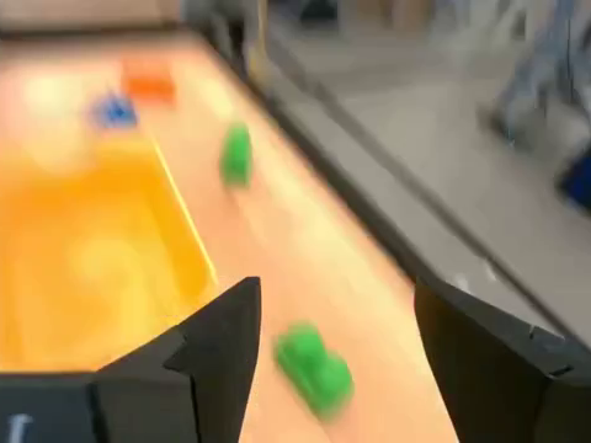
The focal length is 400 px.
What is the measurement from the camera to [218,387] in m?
0.068

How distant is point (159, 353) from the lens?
6.3 cm

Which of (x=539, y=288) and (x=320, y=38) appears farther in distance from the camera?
(x=320, y=38)

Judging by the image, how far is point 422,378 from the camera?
31.2 cm

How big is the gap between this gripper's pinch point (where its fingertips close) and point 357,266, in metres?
0.267

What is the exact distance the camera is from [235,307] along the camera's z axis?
8.3 cm

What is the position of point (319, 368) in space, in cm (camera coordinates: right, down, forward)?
(1.8, 10.8, 29.1)

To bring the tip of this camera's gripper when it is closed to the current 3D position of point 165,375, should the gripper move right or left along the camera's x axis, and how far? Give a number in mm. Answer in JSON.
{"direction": "left", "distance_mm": 30}

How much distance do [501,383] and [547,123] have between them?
284.9 centimetres

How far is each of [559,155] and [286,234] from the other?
238.2 centimetres

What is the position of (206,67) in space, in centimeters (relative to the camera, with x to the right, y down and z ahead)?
(-12.0, -20.8, 53.5)

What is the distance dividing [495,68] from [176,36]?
2.794 metres

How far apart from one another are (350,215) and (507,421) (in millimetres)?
348

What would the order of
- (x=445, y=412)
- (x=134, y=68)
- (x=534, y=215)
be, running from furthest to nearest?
(x=534, y=215) > (x=134, y=68) > (x=445, y=412)

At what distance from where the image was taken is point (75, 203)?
1.146 ft

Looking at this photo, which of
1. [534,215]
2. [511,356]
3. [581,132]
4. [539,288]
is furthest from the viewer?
[581,132]

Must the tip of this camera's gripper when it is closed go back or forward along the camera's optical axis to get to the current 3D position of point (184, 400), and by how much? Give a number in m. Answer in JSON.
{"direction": "back", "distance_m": 0.055}

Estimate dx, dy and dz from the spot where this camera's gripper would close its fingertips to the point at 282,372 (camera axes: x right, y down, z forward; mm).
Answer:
(-22, 94, 187)

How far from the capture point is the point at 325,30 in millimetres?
2594

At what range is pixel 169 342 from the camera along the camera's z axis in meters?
0.067

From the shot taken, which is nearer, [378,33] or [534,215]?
[534,215]

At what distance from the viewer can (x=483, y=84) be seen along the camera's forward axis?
100.32 inches

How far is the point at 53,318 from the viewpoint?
0.285m

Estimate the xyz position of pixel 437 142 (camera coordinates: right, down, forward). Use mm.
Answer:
(741, -414, 2054)

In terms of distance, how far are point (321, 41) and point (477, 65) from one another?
3.624 feet

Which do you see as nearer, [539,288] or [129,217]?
[129,217]
